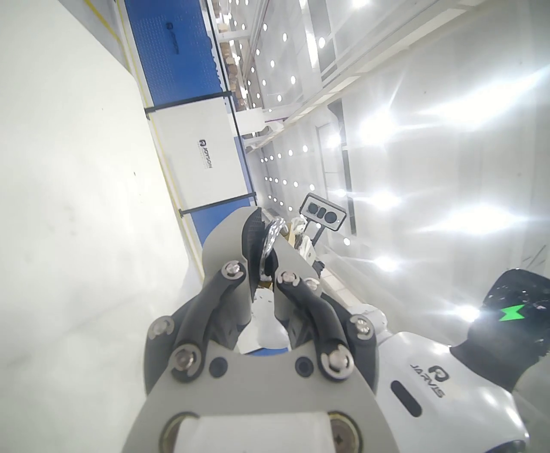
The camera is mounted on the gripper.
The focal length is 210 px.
Distance (the point at 396,315, the point at 67,177) (meters) = 6.02
the point at 211,190 distance from lens (meters) = 2.98
3D distance between the point at 425,46 and the point at 370,137 (meters) = 1.60
